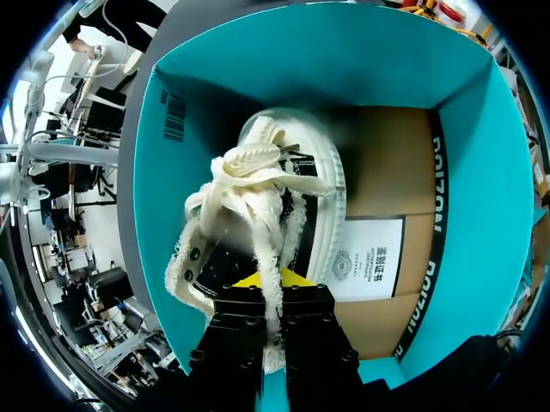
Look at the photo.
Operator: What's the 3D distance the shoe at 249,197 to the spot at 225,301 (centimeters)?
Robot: 5.5 cm
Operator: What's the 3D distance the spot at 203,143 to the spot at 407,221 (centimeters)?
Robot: 24.5 cm
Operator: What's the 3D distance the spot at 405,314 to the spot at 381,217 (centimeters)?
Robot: 15.8 cm
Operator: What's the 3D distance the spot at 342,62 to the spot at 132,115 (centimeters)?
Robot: 48.7 cm
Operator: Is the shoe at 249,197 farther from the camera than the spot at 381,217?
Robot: nope
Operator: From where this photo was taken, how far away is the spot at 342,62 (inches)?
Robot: 4.2 in
